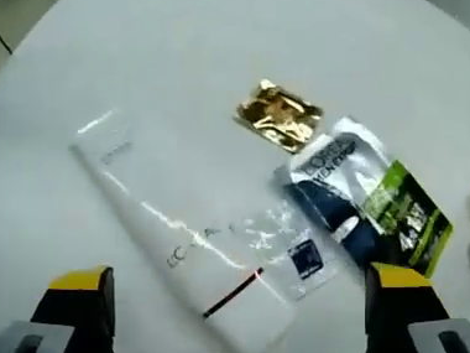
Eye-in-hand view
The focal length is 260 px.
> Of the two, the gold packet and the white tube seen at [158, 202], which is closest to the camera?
The white tube.
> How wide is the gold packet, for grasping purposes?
0.062 m.
